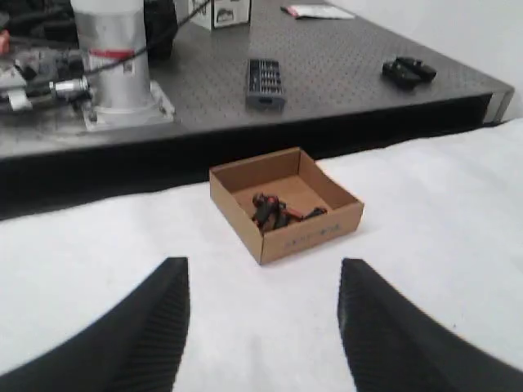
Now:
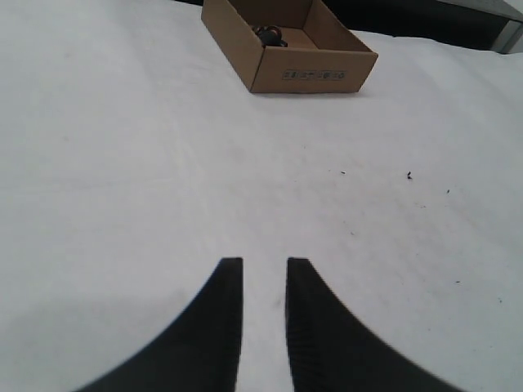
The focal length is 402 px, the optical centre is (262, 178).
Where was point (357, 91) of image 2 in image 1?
[355, 229]
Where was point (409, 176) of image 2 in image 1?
hidden
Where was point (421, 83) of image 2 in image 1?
[415, 198]
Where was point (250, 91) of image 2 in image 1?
[259, 264]
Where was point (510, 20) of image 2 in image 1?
[493, 93]
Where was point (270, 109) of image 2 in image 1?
[279, 279]
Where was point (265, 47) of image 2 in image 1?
[264, 236]
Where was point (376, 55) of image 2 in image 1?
[362, 204]
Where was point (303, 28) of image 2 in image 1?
[298, 173]
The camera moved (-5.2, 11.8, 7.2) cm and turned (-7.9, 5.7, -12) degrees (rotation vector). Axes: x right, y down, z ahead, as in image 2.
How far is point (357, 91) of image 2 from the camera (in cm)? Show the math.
Match in image 1: (355, 229)
Lens distortion: small
Without the rotation = (355, 229) rotated by (7.9, -5.7, 12) degrees = (307, 187)
Shift in y = 187 − 91 = 96 px
Pixels from centre = 187 − 178 = 9 px
Depth = (focal length × move down − pixels from centre × move ahead) ÷ shift = (402 × 11.8 − 9 × 7.2) ÷ 96 = (4743.6 − 64.8) ÷ 96 = 4678.8 ÷ 96 = 48.7 cm
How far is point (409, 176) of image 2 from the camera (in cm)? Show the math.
Match in image 1: hidden, so can't triangulate
Depth by eye ≈ 39.0 cm
